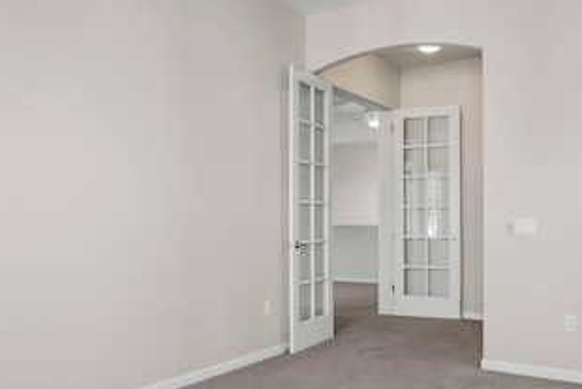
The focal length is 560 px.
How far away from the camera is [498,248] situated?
4029 millimetres

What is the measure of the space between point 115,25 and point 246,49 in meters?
1.22

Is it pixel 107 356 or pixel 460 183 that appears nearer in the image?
pixel 107 356

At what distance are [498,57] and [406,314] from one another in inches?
134

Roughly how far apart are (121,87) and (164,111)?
0.35m

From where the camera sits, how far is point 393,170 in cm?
675

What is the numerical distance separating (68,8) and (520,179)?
310 cm

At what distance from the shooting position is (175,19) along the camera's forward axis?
3.84m

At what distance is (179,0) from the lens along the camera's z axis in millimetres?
3876

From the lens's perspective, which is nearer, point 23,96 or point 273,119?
point 23,96

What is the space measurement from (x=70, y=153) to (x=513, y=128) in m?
2.96

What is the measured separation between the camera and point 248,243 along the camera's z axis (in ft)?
14.3

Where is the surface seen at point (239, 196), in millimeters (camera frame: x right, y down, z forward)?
(-384, 27, 4303)

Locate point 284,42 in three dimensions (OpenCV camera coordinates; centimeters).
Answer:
(-4, -127, 484)

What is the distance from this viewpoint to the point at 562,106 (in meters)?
3.82

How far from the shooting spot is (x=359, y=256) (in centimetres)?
982

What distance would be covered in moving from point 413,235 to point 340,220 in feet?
12.1

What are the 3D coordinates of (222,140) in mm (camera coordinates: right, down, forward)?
(-491, -386, 4164)

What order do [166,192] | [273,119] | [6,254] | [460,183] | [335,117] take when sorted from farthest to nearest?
[335,117]
[460,183]
[273,119]
[166,192]
[6,254]

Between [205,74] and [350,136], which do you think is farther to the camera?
[350,136]

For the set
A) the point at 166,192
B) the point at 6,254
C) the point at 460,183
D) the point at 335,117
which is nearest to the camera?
the point at 6,254

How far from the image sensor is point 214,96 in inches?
162

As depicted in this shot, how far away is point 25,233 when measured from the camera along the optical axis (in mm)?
2893
